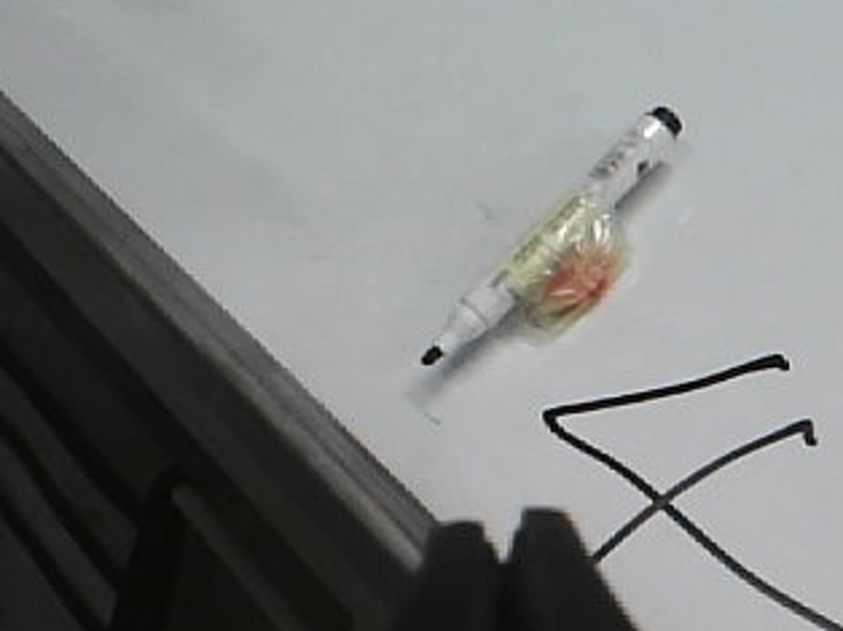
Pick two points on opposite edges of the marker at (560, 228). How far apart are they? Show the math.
Real size ~ 13.3 cm
Edges: (427, 364), (674, 114)
Size in the image = sqrt((674 - 427)**2 + (364 - 114)**2) = 351 px
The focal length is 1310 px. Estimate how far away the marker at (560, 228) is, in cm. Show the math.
Depth = focal length * real size / size in the image = 1310 * 13.3 / 351 = 49.6 cm
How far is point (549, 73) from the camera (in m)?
0.547
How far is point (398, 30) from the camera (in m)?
0.593
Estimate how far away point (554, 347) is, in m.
0.466
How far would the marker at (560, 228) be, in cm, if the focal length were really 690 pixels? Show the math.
Depth = focal length * real size / size in the image = 690 * 13.3 / 351 = 26.1 cm
